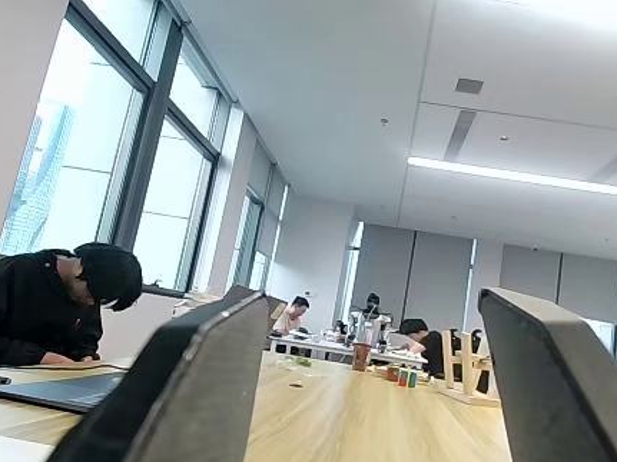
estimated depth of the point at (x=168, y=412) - 61 mm
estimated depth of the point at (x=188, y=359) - 67 mm
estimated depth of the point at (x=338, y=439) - 600 mm
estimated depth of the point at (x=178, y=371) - 65 mm
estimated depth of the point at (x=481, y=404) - 1166 mm
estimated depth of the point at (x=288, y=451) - 527 mm
